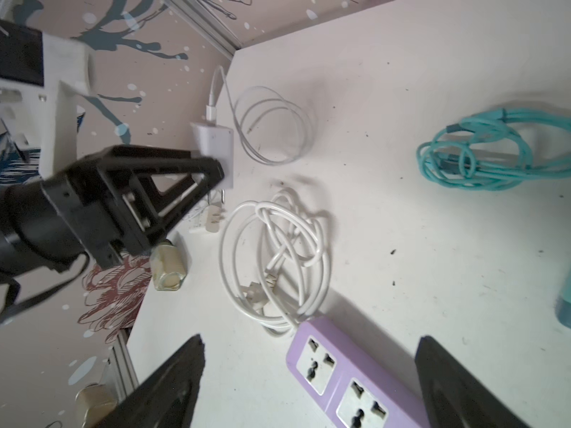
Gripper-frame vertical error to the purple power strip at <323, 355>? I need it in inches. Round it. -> down: 5 inches
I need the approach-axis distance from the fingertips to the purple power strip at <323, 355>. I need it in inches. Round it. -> 3 inches
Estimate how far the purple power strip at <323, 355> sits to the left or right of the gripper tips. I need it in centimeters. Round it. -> right: 1 centimeter
